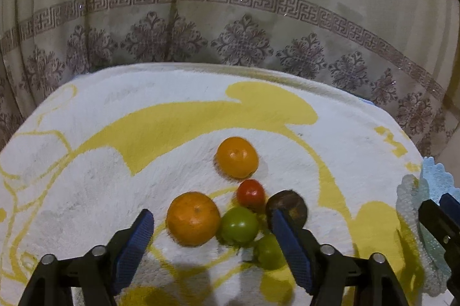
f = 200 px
Let me check the distance from the smooth orange at (236, 156) to the small red tomato at (250, 192).
Answer: It's about 4 centimeters.
Could you tell me the width of the smooth orange at (236, 156)?
Answer: 4 centimeters
Distance from camera: which is greater, the small red tomato at (250, 192) or the big orange at (192, 219)?
Answer: The small red tomato is deeper.
